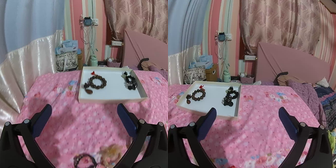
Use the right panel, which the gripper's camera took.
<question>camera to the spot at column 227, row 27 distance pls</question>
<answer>79.8 cm</answer>
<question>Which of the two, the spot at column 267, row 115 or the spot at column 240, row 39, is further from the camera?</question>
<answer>The spot at column 240, row 39</answer>
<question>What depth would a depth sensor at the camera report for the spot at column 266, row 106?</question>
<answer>38.2 cm</answer>
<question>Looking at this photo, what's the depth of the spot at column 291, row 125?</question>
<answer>7.0 cm</answer>
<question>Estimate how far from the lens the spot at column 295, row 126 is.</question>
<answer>6.5 cm</answer>
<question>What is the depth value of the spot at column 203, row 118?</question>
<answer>7.3 cm</answer>
